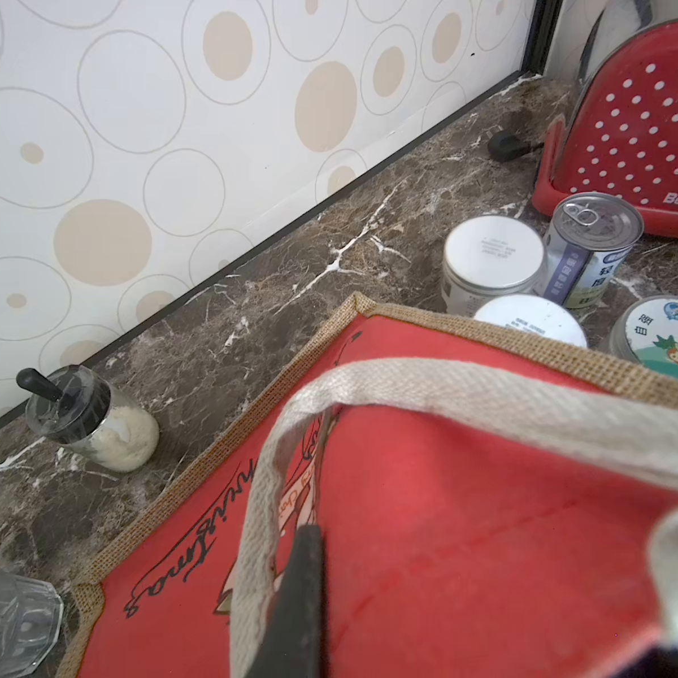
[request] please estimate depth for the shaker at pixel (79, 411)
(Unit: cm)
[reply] Maybe 32.0 cm.
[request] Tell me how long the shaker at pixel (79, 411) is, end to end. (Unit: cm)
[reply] 14.6 cm end to end.
